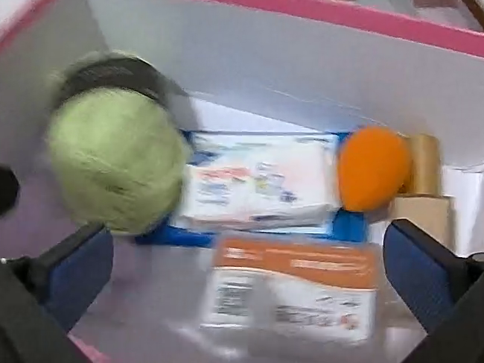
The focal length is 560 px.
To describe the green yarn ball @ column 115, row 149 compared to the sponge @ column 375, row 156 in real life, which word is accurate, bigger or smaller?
bigger
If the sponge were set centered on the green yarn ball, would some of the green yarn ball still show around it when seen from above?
yes
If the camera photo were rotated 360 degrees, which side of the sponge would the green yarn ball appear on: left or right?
left
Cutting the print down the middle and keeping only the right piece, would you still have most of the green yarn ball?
no
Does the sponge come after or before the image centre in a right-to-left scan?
before
